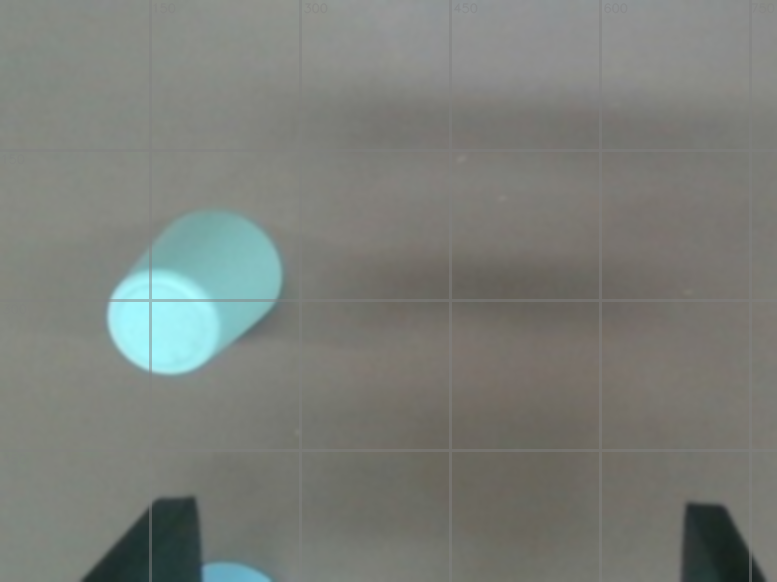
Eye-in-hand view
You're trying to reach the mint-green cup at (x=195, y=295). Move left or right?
left
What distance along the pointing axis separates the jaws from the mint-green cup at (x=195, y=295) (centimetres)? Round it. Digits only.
23
